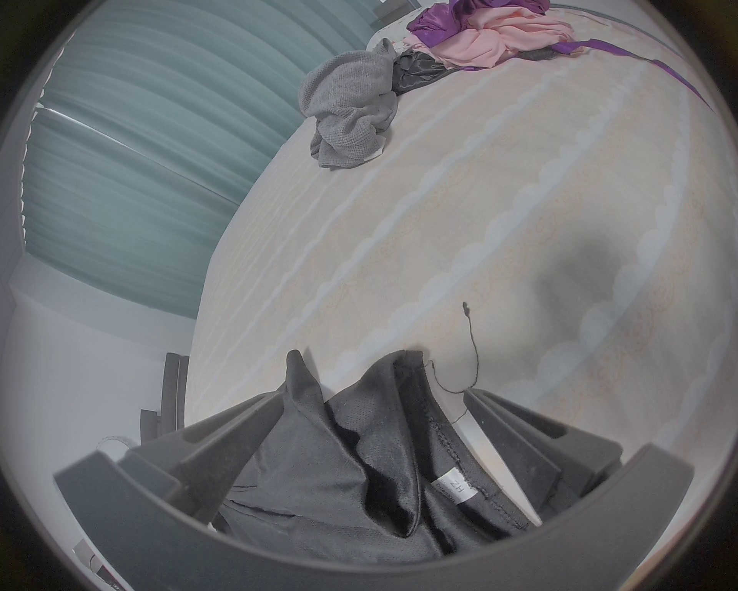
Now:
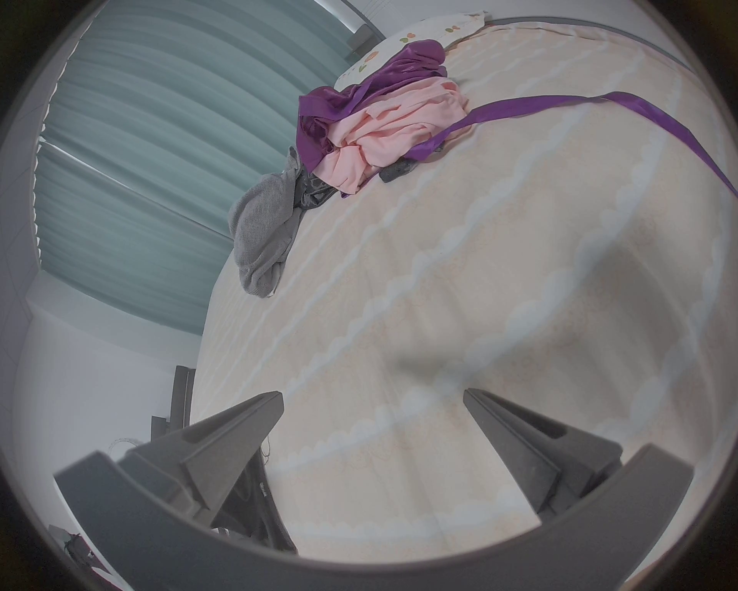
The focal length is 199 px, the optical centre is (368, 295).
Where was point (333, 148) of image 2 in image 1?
[472, 27]
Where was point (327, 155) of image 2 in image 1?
[467, 30]
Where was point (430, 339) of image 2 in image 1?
out of view
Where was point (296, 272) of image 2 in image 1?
[435, 117]
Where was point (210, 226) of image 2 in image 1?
[212, 189]
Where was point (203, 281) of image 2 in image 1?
[200, 254]
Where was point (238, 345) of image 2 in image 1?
[288, 253]
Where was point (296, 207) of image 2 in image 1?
[391, 89]
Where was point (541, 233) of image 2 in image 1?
out of view
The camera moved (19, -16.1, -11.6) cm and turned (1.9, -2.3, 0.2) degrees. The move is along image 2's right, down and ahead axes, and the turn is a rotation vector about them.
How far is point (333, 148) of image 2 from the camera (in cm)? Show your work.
Match in image 1: (472, 27)
Lens distortion: too large to triangulate
Depth by eye ≈ 22.7 cm
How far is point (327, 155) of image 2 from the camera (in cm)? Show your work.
Match in image 1: (467, 30)
Lens distortion: too large to triangulate
Depth by eye ≈ 23.3 cm
